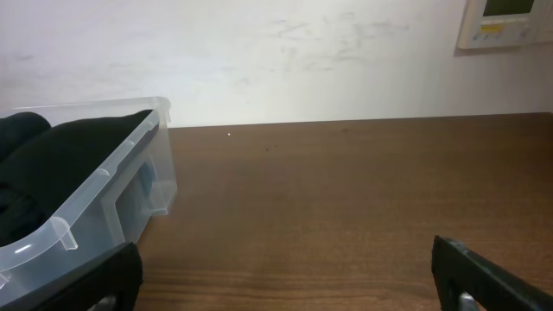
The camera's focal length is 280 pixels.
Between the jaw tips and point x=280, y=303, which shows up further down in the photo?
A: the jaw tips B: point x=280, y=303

B

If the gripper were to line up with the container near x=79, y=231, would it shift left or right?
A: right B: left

B

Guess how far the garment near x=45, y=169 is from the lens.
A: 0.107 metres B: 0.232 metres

B

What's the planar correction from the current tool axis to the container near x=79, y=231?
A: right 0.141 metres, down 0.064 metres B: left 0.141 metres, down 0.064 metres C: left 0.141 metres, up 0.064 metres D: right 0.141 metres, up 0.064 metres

B

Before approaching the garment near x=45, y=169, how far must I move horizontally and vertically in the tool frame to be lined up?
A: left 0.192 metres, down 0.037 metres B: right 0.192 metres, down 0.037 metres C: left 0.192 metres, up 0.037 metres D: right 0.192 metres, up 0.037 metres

A

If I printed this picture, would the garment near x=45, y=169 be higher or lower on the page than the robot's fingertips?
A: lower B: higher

B

